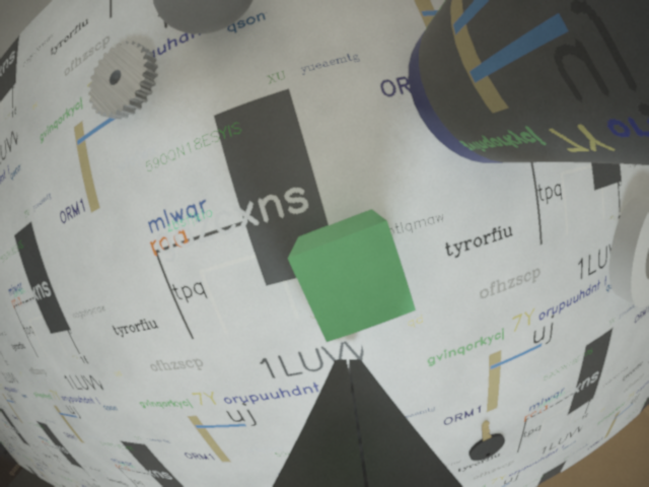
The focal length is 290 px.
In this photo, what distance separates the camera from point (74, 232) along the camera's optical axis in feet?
0.371

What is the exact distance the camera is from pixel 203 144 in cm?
10.4

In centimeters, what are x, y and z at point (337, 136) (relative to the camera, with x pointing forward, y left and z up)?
(10.3, -0.5, 4.0)

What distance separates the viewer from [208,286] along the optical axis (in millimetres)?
117

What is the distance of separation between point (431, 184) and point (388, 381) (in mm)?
93

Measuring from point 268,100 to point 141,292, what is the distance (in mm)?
104

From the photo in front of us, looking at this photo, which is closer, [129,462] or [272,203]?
[272,203]

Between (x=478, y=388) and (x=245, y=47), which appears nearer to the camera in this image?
(x=245, y=47)

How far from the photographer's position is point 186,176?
107 millimetres

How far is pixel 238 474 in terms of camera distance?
15.0 cm

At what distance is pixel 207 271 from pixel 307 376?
6.7 centimetres

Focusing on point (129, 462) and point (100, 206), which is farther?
point (129, 462)

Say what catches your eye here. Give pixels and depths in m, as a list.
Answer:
- cube [352,275]: 0.083 m
- key [486,443]: 0.138 m
- gear [130,84]: 0.088 m

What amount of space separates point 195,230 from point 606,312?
24.1cm

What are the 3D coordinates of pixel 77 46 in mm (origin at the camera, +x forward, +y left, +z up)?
(89, 134, 107)

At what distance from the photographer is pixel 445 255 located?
0.112 meters

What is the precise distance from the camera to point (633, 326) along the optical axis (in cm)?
12.3

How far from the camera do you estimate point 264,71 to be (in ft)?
0.319
